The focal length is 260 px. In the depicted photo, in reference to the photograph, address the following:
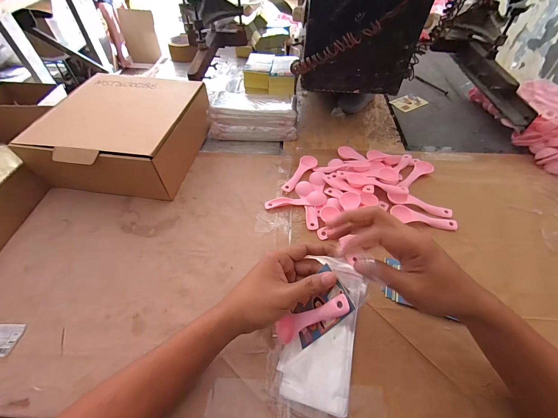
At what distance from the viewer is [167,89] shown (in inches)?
23.37

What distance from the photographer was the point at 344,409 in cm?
30.8

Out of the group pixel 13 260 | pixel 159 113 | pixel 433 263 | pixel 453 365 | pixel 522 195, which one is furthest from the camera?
pixel 159 113

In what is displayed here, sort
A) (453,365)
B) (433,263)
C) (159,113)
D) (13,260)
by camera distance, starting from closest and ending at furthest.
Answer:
1. (433,263)
2. (453,365)
3. (13,260)
4. (159,113)

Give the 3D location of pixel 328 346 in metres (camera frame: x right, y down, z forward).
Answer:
(0.065, 0.182, 0.346)

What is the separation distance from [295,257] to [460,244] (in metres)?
0.313

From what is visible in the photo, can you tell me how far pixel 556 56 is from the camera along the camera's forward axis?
3.833ft

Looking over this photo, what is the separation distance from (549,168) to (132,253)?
839mm

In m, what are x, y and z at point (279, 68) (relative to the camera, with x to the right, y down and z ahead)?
(0.002, -0.332, 0.618)

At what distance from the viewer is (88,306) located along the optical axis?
372mm

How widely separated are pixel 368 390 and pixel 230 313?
198 mm

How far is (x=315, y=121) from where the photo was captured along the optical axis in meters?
0.662

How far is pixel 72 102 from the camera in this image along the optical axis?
0.491 metres

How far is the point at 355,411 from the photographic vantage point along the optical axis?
309 millimetres

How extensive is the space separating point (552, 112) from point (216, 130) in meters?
0.718

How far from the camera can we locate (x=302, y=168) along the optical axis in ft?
1.767

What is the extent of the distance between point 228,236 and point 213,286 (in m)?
0.087

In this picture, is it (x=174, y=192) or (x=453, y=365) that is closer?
(x=453, y=365)

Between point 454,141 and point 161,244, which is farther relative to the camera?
point 454,141

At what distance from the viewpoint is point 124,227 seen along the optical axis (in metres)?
0.453

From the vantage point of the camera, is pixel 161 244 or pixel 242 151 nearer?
pixel 161 244

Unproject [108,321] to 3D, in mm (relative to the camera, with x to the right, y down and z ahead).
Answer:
(-240, 158, 368)

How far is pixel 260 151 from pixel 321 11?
27.7 cm
